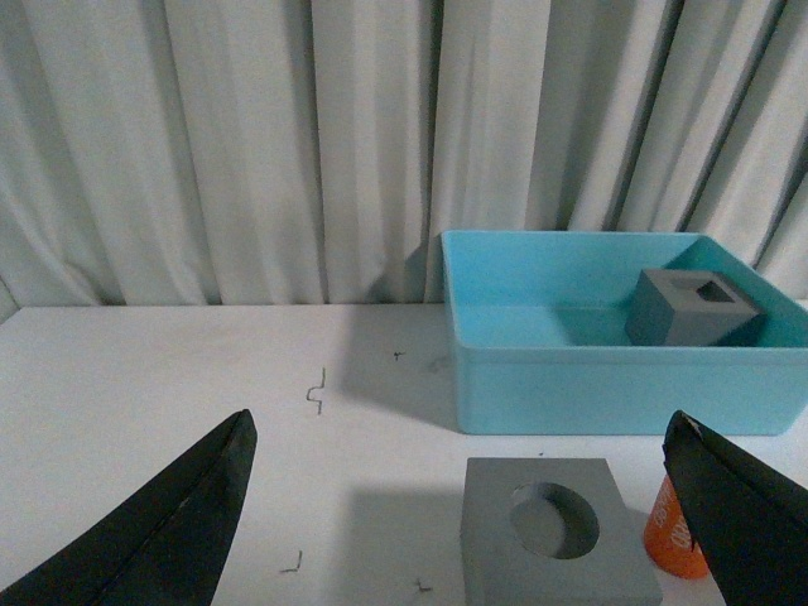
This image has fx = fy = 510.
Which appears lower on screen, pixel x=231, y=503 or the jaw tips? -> pixel x=231, y=503
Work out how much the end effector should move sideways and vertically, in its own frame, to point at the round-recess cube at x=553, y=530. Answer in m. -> 0.080 m right, then 0.190 m down
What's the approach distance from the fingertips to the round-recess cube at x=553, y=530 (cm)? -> ~11.3 cm
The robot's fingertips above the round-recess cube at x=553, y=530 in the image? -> yes
